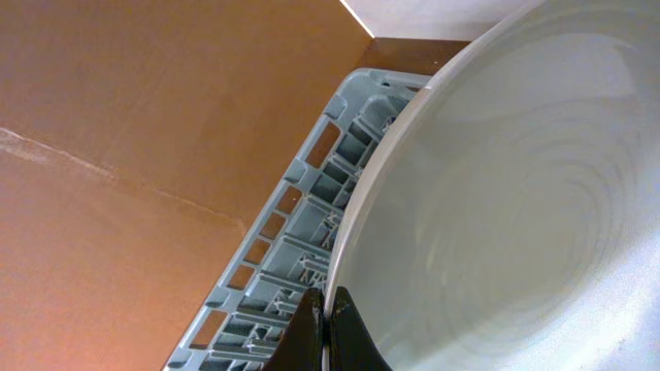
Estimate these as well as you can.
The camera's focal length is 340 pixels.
* **sensor-to-spot at pixel (523, 162) distance:** 4.8 inches
* **the spot at pixel (80, 234) z-depth:** 18.8 inches
* **camera-to-spot at pixel (219, 330) distance:** 17.7 inches
* **the spot at pixel (286, 294) distance from lens:** 18.9 inches
* **3D distance between the spot at pixel (471, 182) and the spot at pixel (286, 294):** 16.1 inches
* **closer one (the spot at pixel (289, 223), the spot at pixel (471, 182)):** the spot at pixel (471, 182)
* **the spot at pixel (415, 240) range from camera:** 4.6 inches
